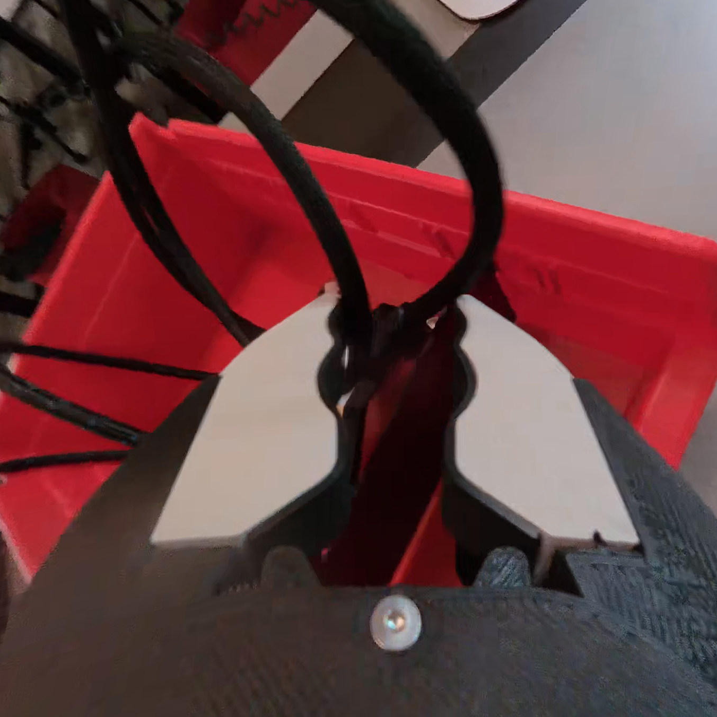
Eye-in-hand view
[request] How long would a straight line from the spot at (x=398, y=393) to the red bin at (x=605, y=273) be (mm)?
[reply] About 76 millimetres.
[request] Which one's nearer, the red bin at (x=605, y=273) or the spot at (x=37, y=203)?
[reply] The red bin at (x=605, y=273).
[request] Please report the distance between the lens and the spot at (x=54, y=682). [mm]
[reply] About 54 millimetres.
